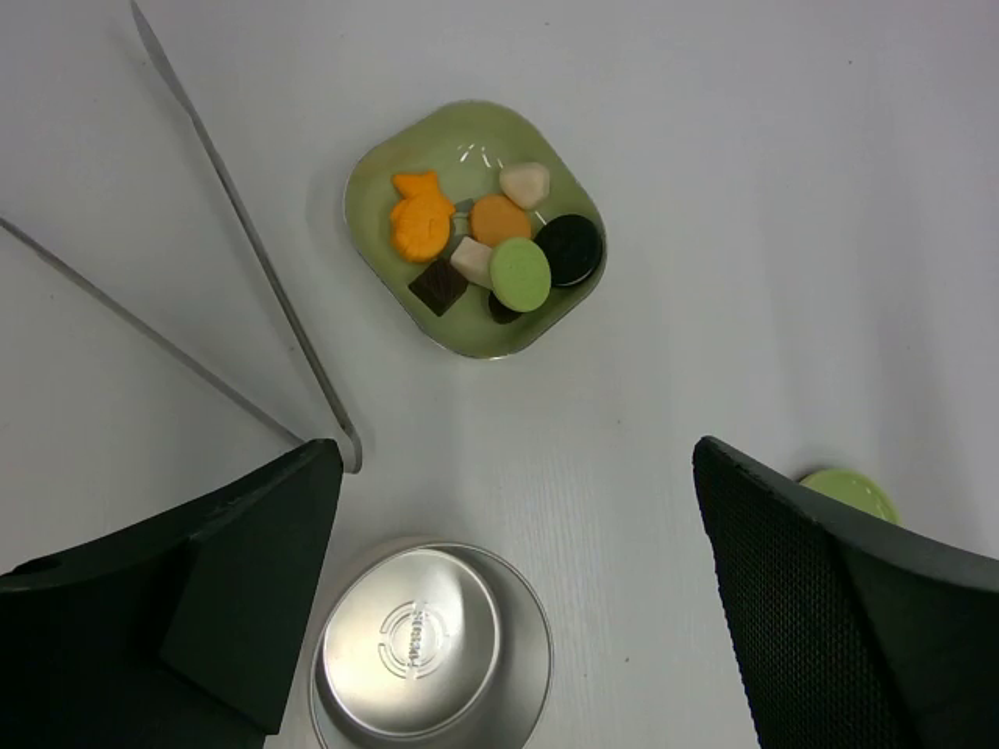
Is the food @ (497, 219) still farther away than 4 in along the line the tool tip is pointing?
yes
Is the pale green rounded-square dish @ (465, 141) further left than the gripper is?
yes
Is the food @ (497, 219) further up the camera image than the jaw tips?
yes
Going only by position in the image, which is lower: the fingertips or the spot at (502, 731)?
the spot at (502, 731)
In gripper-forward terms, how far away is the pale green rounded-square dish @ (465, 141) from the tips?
275 mm
